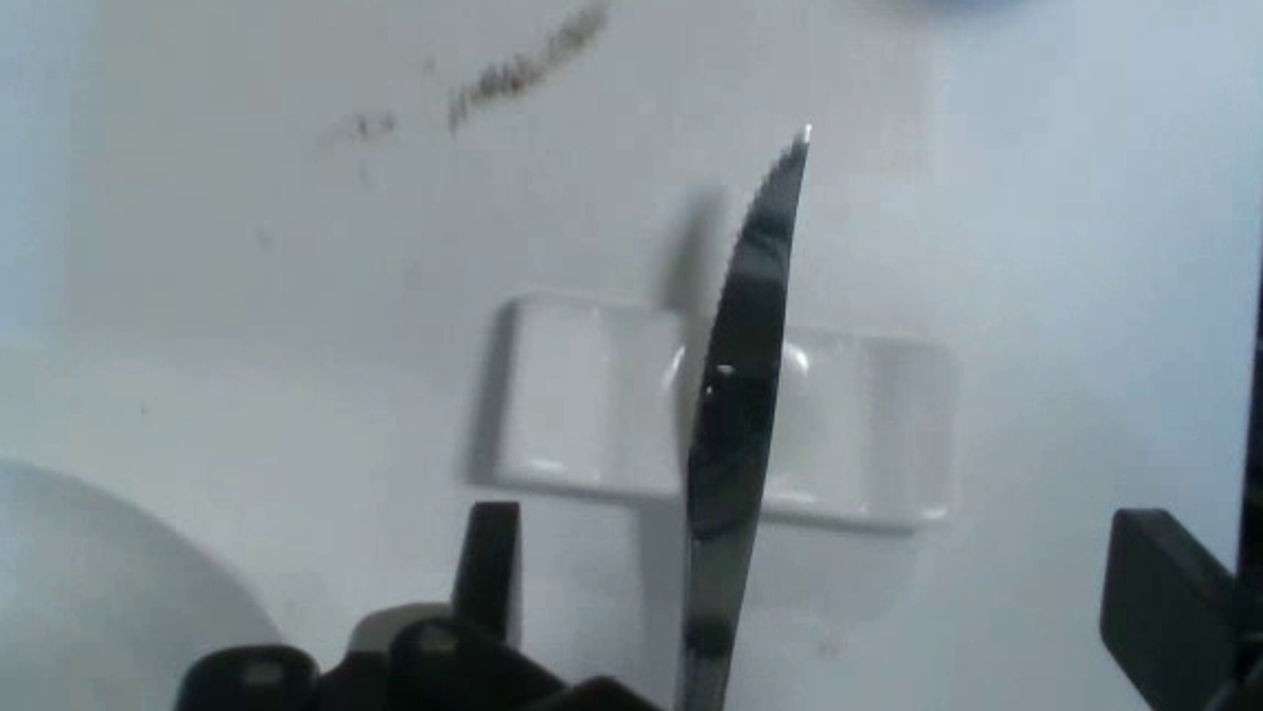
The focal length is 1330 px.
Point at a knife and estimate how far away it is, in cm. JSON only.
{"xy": [738, 395], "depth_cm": 27.4}
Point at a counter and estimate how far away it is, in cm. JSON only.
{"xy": [500, 71], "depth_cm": 29.6}
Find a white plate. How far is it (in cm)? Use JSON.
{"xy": [14, 635], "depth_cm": 26.8}
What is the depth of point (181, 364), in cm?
28.2
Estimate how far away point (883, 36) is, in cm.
30.6
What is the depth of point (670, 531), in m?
0.291
